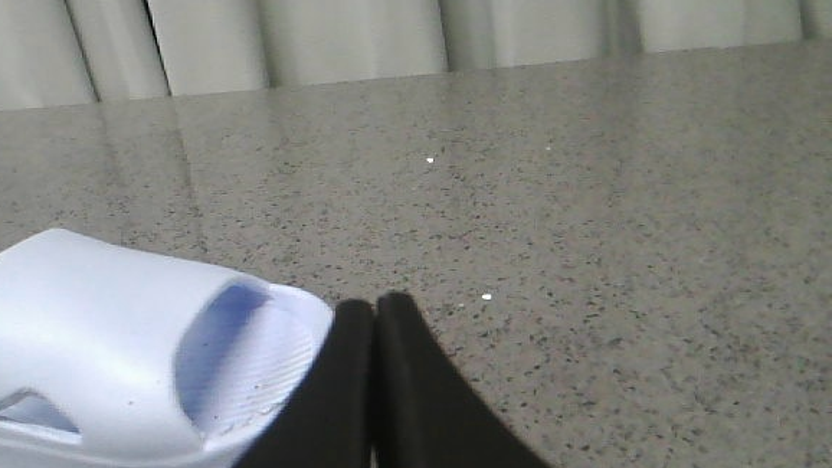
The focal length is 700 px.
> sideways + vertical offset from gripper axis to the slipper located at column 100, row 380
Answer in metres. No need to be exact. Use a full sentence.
The alignment correction needed for the slipper located at column 100, row 380 in gripper coordinates is 0.08 metres to the left and 0.07 metres down.
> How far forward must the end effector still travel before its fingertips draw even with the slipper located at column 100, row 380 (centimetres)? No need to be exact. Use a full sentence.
To be level with the slipper located at column 100, row 380, the gripper must still advance 8 centimetres.
